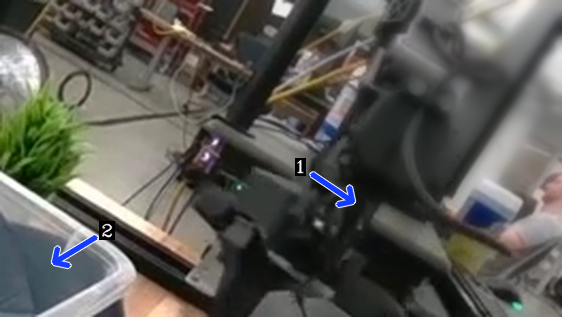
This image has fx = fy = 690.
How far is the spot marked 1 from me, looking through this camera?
0.505 m

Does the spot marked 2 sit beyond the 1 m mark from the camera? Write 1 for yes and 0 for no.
0

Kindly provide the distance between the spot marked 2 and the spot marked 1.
0.213 m

